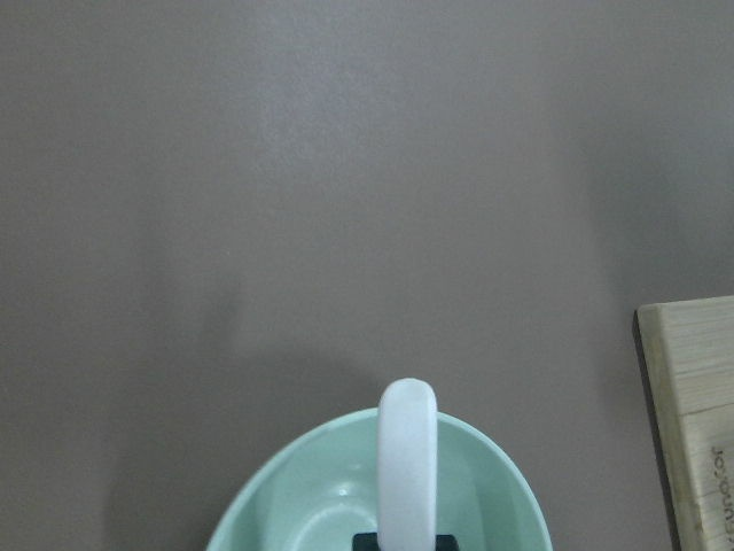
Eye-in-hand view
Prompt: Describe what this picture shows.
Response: A white, round-ended stick-like object extends over a pale green bowl or cup on a plain grey-brown surface, with part of a light wooden object with dark lettering at the right edge.

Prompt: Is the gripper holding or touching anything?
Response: It isn't clear, but a white, round-ended piece that may be held by the gripper or be part of it is over the pale green container.

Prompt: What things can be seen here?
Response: Pale green bowl or cup, white round-ended stick, light wooden object with lettering, grey-brown surface

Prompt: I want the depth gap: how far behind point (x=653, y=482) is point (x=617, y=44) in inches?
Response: That's about 2.3 in.

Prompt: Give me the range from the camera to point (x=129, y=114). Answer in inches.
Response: That's 9.0 in.

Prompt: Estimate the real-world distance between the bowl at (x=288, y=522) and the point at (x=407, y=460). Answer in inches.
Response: Roughly 3.7 in.

